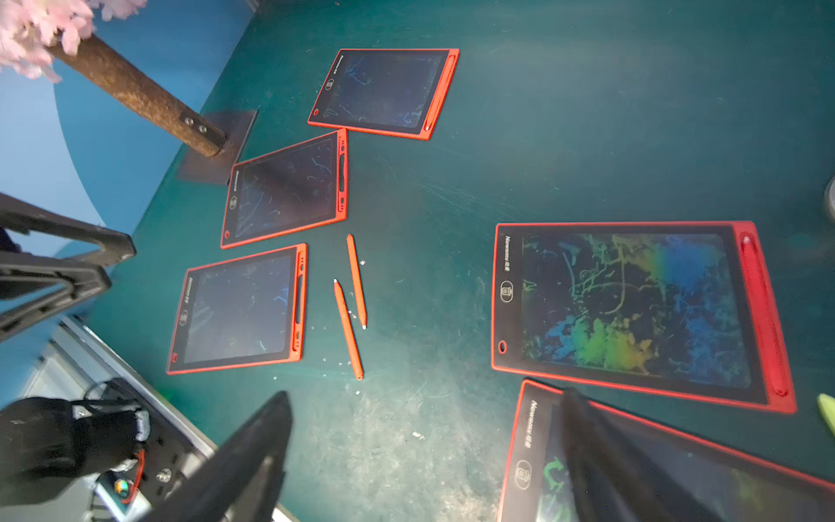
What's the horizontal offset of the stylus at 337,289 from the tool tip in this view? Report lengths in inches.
left 4.2 in
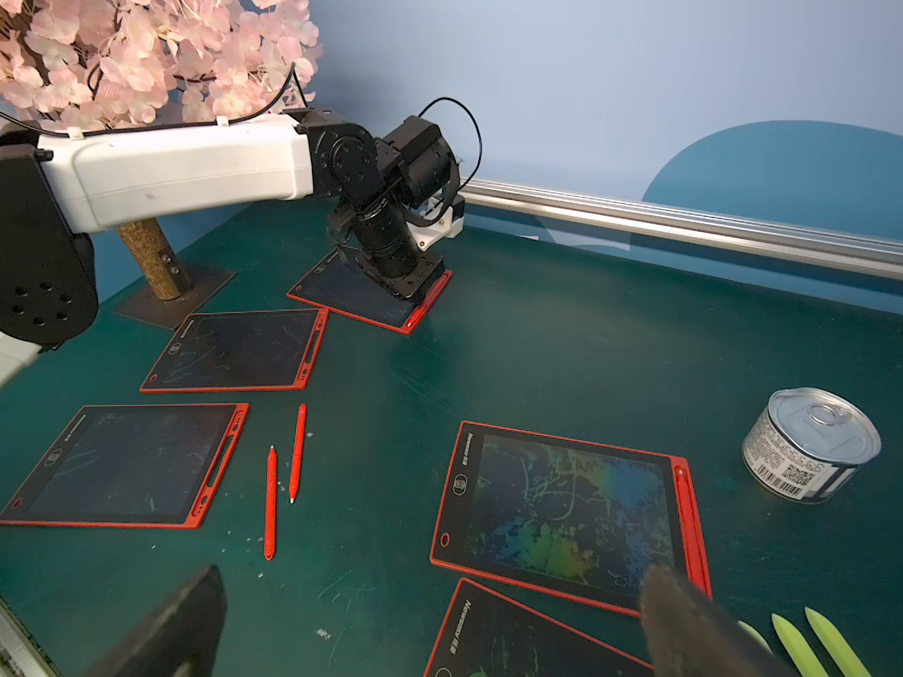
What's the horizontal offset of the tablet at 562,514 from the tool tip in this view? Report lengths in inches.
right 5.1 in
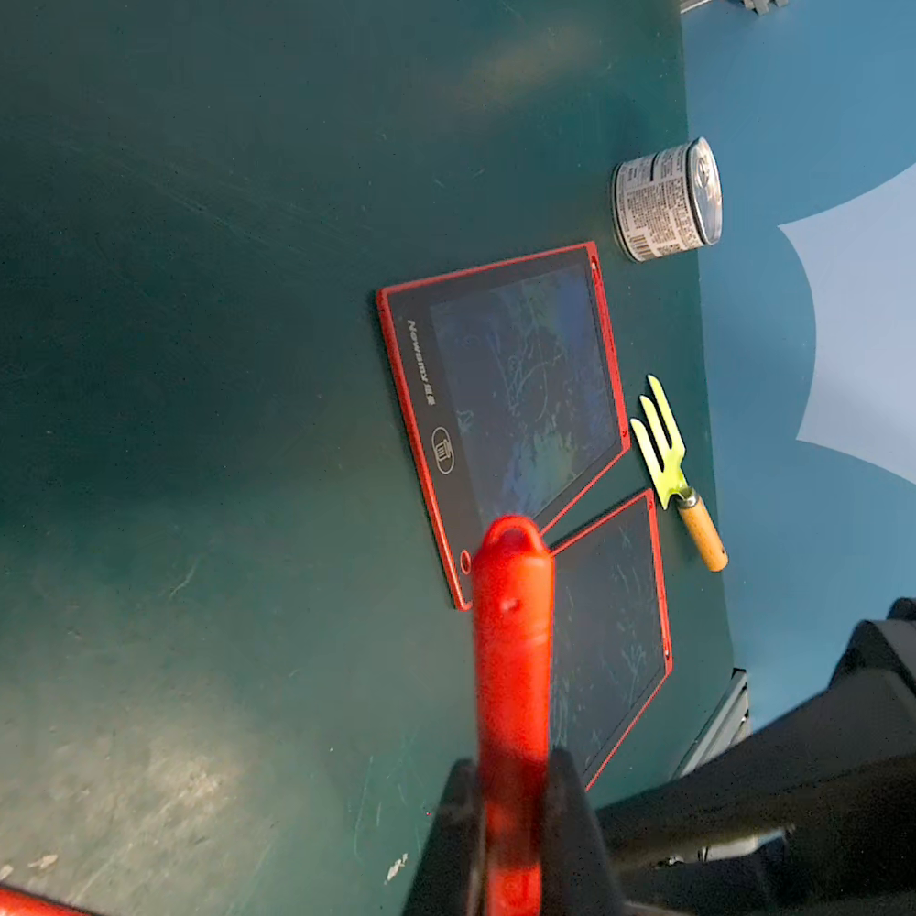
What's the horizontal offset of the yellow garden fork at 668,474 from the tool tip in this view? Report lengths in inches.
right 5.3 in
